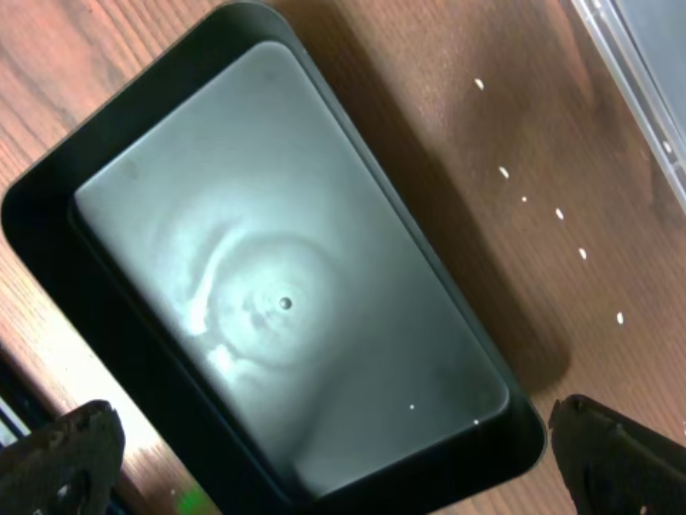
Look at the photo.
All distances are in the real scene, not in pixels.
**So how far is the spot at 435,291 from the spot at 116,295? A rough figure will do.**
Best guess: 192mm.

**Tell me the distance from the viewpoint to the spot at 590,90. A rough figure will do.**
230mm.

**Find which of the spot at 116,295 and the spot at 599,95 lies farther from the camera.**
the spot at 116,295

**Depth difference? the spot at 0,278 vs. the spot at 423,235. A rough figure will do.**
The spot at 0,278 sits 42mm further back.

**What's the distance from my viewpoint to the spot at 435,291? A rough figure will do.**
Roughly 261mm.

